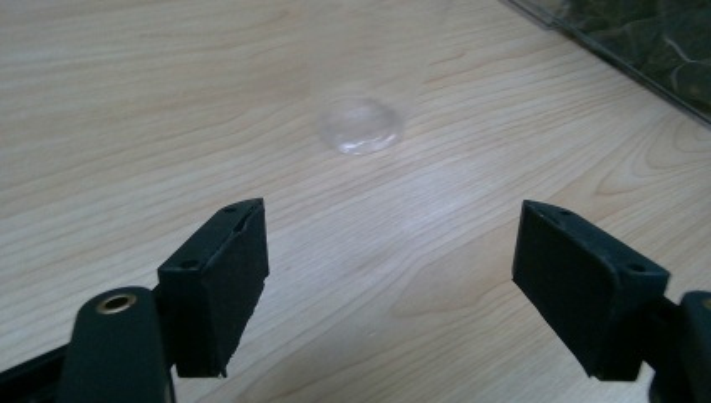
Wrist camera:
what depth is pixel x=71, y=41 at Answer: ~216 millimetres
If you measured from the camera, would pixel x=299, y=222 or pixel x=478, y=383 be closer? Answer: pixel x=478, y=383
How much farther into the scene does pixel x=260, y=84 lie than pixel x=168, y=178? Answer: ~45 millimetres
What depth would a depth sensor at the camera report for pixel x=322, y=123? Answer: ~181 millimetres
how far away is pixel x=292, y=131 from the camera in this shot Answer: ~191 millimetres
